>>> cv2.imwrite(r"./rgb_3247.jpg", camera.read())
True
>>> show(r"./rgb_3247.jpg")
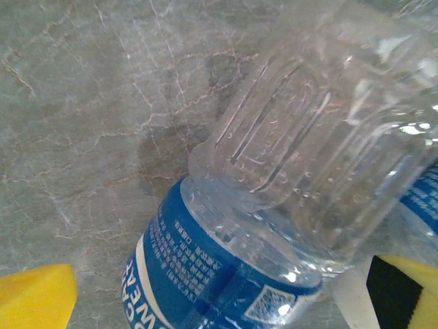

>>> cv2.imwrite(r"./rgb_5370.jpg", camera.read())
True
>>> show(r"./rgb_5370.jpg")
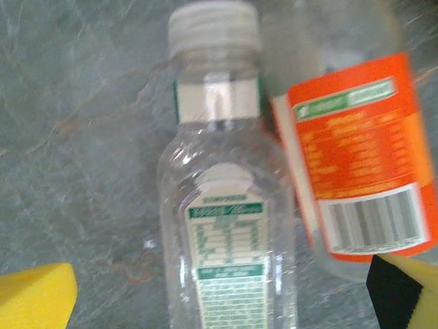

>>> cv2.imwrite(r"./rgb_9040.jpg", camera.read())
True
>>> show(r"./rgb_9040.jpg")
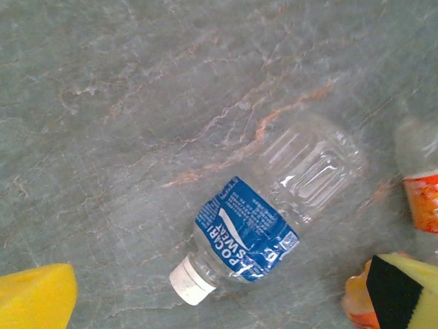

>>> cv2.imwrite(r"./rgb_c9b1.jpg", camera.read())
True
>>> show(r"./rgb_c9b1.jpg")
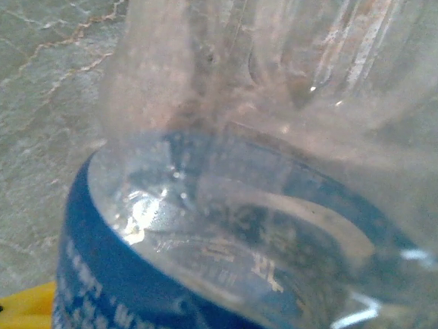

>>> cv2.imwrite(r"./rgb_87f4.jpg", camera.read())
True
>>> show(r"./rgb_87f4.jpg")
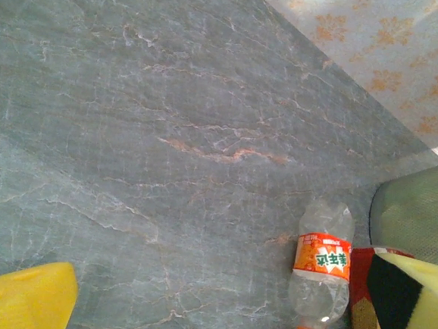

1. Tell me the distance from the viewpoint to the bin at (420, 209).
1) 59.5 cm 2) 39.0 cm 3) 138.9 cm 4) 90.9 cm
2) 39.0 cm
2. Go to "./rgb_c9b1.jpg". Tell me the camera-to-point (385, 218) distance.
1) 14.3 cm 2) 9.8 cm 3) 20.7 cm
2) 9.8 cm
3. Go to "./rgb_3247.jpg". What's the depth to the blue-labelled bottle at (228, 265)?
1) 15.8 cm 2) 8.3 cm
2) 8.3 cm
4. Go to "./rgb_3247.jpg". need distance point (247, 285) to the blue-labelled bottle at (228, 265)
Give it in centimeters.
0.8 cm
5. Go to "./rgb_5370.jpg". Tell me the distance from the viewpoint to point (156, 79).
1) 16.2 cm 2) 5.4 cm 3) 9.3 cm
1) 16.2 cm
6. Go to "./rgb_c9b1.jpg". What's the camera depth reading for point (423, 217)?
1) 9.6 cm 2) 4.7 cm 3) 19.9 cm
1) 9.6 cm
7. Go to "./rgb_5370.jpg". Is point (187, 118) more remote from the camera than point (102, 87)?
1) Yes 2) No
2) No
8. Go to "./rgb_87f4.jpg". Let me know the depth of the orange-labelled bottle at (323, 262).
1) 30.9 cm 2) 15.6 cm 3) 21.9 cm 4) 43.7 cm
1) 30.9 cm
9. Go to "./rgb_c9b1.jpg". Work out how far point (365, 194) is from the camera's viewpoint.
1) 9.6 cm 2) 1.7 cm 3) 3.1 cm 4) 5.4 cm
1) 9.6 cm
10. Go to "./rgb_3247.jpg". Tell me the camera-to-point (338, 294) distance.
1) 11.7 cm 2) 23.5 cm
1) 11.7 cm
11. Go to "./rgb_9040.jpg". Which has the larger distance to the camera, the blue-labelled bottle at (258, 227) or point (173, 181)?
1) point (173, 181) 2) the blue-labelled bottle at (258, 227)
1) point (173, 181)
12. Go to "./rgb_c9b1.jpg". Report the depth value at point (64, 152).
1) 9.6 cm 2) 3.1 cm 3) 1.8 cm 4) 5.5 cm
1) 9.6 cm
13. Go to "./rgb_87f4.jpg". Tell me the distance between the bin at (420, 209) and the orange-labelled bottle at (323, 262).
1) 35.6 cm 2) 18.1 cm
2) 18.1 cm
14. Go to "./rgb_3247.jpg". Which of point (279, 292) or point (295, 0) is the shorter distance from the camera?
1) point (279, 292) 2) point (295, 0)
1) point (279, 292)
